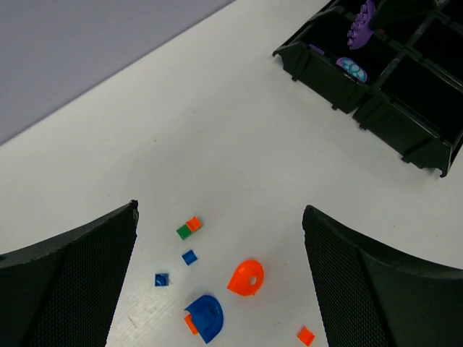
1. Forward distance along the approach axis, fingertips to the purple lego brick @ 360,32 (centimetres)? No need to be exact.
34 centimetres
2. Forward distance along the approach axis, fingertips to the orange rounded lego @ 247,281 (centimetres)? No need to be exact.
5 centimetres
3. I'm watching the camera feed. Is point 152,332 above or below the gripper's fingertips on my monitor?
Below
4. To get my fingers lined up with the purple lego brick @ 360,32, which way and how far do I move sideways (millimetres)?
Right 192 millimetres
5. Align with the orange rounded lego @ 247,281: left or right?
Right
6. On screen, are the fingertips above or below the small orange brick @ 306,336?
Above
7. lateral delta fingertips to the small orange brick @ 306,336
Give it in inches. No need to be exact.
Right 4 inches
